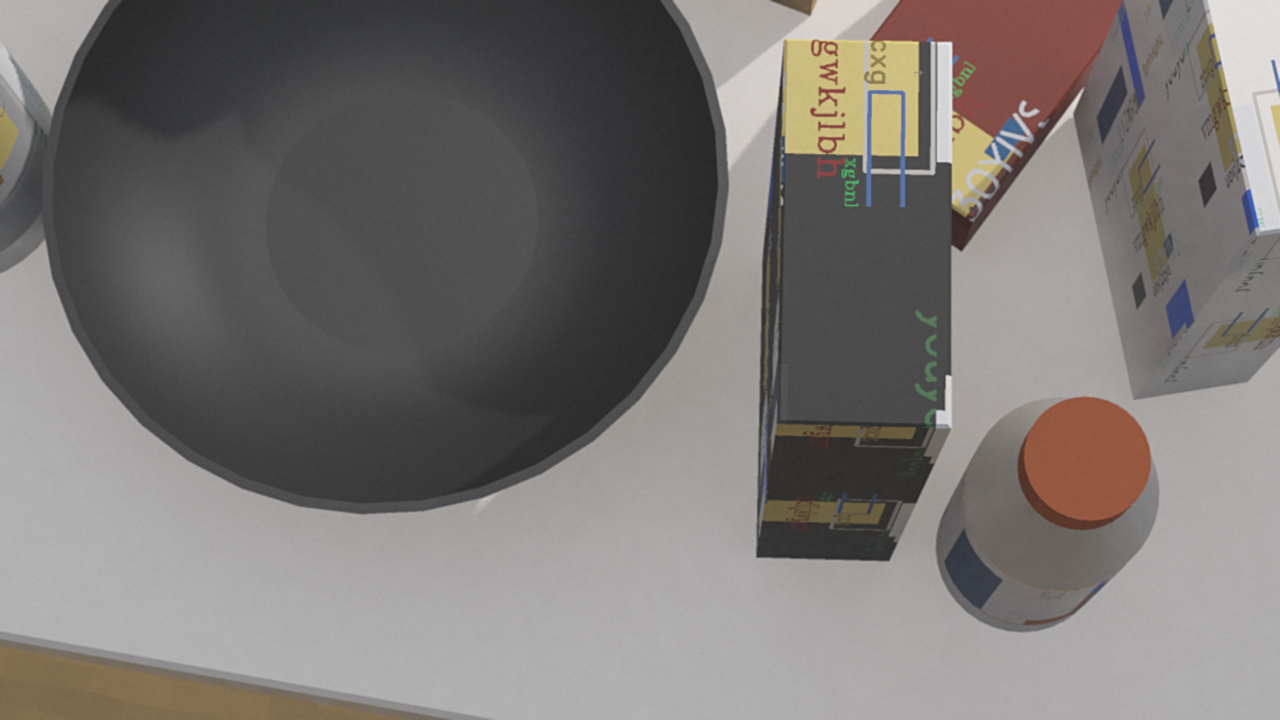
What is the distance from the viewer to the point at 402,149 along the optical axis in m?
0.74

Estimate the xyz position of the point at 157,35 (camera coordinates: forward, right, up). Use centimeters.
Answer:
(72.2, -14.0, 9.4)

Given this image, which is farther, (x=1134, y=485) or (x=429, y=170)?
(x=429, y=170)

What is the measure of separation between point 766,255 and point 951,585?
0.354 feet

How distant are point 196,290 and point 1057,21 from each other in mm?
261

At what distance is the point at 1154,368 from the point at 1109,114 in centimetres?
7.2

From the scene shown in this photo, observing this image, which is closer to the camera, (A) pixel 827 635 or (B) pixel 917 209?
(B) pixel 917 209

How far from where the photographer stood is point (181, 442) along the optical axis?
676 millimetres

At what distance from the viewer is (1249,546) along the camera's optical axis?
71.1cm

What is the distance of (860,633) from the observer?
70.7cm

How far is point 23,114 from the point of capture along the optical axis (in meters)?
0.69

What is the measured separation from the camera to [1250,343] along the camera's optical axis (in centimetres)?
67.2

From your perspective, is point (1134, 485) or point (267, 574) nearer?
point (1134, 485)

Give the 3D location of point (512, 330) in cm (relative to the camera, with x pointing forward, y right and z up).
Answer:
(72.6, -3.7, 0.9)

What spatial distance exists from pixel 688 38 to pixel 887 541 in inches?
5.98

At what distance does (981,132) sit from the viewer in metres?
0.71

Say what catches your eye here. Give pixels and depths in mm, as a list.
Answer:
- bowl [383,232]: 734 mm
- box [854,296]: 549 mm

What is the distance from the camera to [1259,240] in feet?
1.86
